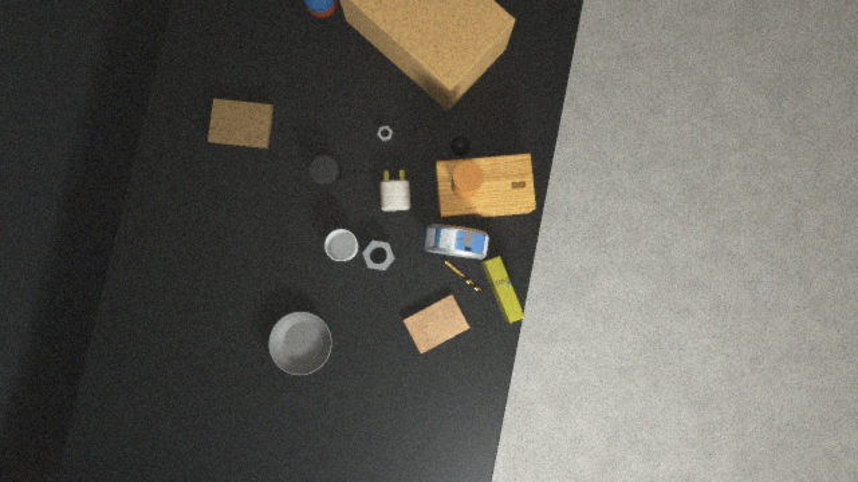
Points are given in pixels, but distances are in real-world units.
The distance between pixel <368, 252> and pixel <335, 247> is 5.1 cm.
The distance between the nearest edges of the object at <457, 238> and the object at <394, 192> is 4.2 cm.
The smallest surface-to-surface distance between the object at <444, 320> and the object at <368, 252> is 7.4 cm.
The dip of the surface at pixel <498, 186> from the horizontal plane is 0 degrees.
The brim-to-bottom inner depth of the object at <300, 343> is 1.7 cm.
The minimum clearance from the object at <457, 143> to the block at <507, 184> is 1.4 cm.
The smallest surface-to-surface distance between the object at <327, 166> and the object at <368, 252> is 9.8 cm.
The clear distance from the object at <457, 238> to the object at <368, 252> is 4.6 cm.
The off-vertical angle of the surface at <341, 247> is 89 degrees.
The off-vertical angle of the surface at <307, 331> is 89 degrees.
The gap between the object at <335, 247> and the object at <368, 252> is 0.8 cm.
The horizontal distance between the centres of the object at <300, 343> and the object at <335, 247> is 14.5 cm.
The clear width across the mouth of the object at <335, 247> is 4.2 cm.
